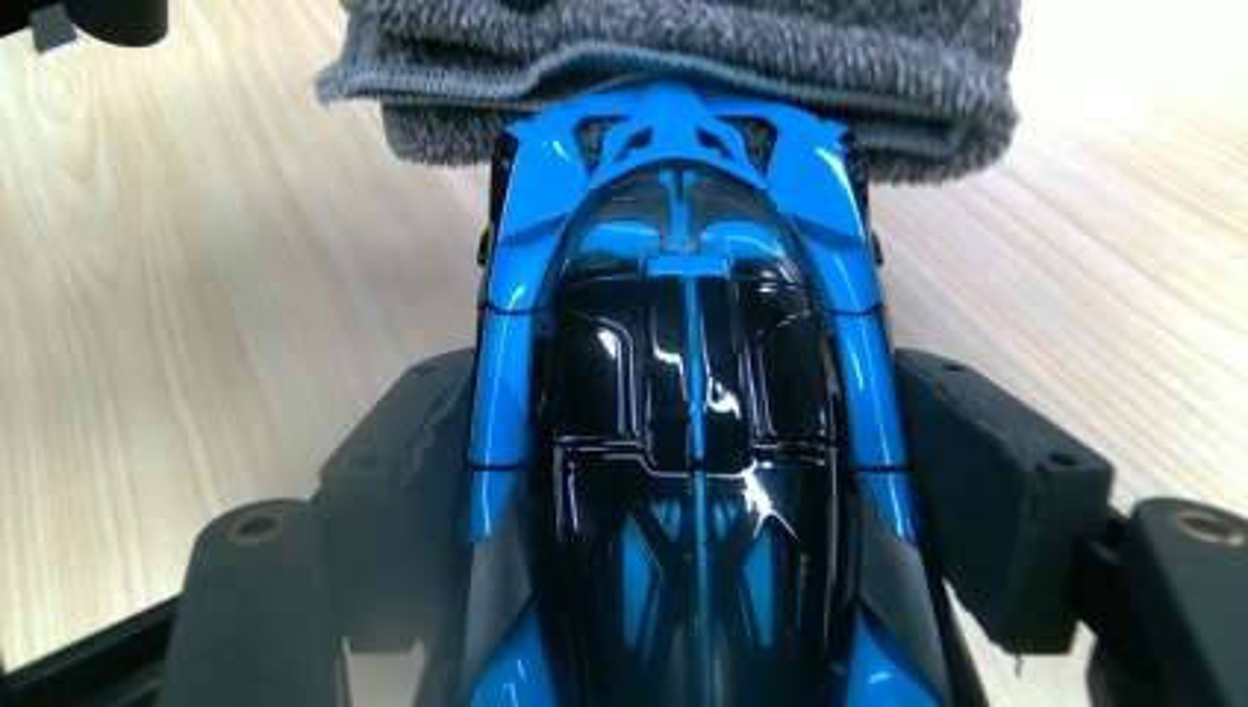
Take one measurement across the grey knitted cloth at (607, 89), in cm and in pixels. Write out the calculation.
Physical size ≈ 14.5 cm
Edges: (319, 89), (1008, 89)
Size in the image = 1008 - 319 = 689 px
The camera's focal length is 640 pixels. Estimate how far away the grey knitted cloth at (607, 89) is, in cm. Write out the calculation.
Distance = focal length · physical size / size in the image = 640 · 14.5 / 689 = 13.5 cm
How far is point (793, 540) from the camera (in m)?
0.074
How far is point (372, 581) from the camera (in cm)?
6.4
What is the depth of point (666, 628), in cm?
7.1
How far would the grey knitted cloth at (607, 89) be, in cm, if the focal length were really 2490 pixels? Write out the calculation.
Distance = focal length · physical size / size in the image = 2490 · 14.5 / 689 = 52.4 cm
